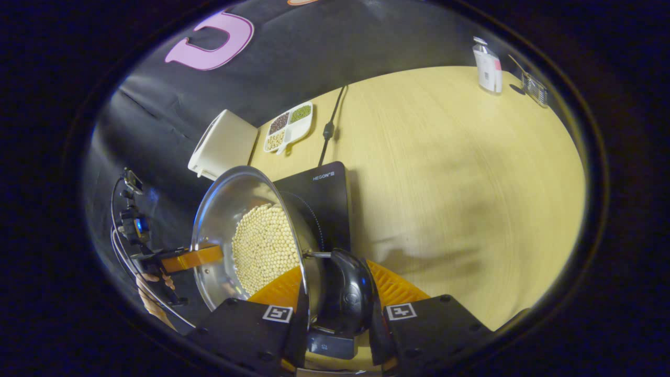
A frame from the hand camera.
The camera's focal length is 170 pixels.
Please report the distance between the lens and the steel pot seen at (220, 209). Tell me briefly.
The depth of the steel pot seen at (220, 209) is 23.9 centimeters.
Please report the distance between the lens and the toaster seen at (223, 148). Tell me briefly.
The depth of the toaster seen at (223, 148) is 36.8 centimeters.
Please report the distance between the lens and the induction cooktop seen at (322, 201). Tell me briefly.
The depth of the induction cooktop seen at (322, 201) is 22.1 centimeters.
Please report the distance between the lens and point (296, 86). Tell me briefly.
The depth of point (296, 86) is 38.8 centimeters.
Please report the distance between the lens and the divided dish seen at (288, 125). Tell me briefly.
The depth of the divided dish seen at (288, 125) is 40.5 centimeters.
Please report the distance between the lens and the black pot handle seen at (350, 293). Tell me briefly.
The depth of the black pot handle seen at (350, 293) is 8.7 centimeters.
